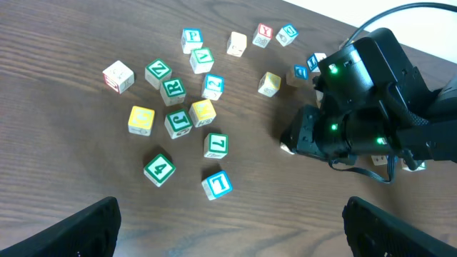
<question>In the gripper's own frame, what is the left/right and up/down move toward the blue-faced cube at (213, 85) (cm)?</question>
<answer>2.8 centimeters to the left, 3.1 centimeters down</answer>
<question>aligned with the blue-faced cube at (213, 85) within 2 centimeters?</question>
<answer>No</answer>
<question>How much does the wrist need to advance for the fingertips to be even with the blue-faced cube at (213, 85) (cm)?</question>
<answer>30.2 centimeters</answer>
